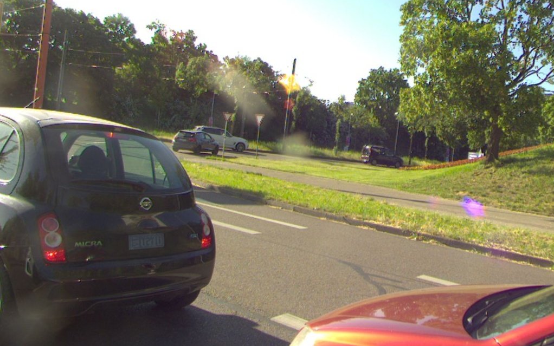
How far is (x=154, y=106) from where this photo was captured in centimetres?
7373

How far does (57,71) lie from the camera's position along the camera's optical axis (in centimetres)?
6730

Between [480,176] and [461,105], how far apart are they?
321 cm

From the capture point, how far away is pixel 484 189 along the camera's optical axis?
65.6 feet

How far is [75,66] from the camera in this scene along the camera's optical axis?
216ft

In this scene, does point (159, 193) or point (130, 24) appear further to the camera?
point (130, 24)

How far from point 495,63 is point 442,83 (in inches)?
173

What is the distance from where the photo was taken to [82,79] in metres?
68.7

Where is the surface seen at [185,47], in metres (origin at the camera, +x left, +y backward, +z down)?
(13.16, -80.98, -17.78)

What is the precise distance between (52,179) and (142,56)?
76.0m

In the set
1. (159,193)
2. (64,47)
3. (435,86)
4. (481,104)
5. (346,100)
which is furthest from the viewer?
(64,47)

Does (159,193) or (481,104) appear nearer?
(159,193)

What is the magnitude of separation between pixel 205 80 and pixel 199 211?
55.2 metres

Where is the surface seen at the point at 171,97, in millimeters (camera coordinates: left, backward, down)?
(14239, -76772, -10061)

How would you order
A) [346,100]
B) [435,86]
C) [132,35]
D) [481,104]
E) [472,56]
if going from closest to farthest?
[472,56] < [435,86] < [481,104] < [346,100] < [132,35]

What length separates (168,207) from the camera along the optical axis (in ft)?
13.9

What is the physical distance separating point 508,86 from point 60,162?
20319 mm

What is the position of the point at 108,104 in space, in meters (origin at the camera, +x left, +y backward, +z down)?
(21.41, -73.28, -8.56)

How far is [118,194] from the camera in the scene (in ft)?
13.0

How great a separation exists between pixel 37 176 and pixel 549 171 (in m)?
20.4

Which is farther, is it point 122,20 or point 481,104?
point 122,20

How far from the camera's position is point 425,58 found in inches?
807

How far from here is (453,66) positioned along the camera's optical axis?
737 inches
